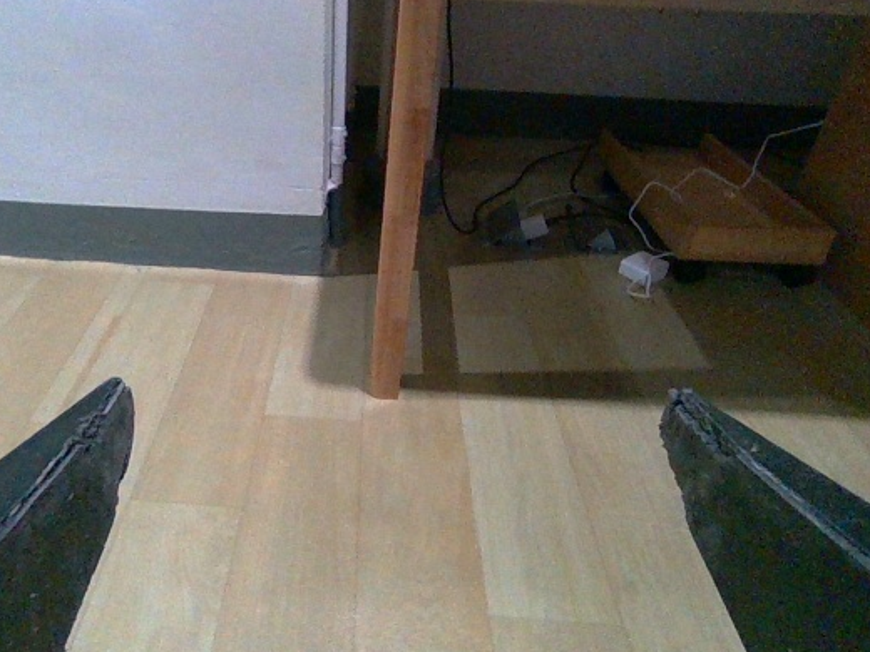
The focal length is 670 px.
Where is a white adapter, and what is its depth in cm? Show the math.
Pixel: (641, 268)
Opposite edges: (623, 260), (663, 278)
Apparent size = √((663 − 623)² + (278 − 260)²) = 44 px
Physical size ≈ 6.8 cm
Distance = focal length × physical size ÷ apparent size = 670 × 6.8 ÷ 44 = 103.5 cm
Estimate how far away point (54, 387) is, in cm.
84.3
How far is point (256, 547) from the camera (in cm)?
65.6
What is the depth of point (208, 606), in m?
0.60
